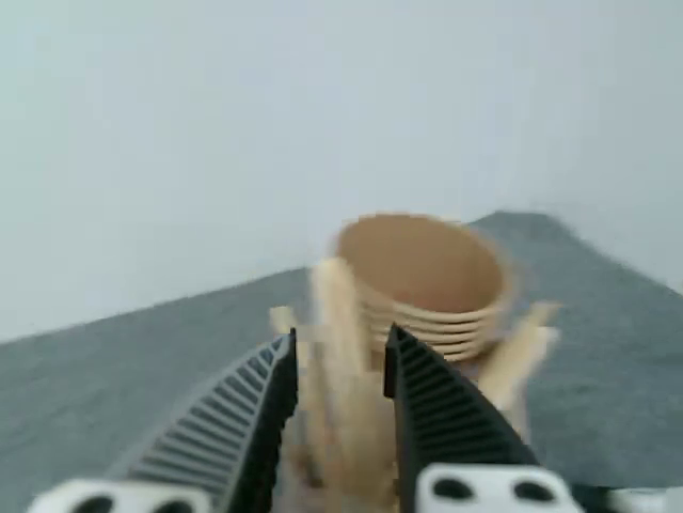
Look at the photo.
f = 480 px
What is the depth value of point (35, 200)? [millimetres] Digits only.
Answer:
340
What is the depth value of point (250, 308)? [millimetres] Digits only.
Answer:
445
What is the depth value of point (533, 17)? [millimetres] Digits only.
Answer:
488
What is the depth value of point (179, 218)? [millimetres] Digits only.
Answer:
402
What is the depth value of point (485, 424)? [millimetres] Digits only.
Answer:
88
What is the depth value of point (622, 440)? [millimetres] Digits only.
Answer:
354
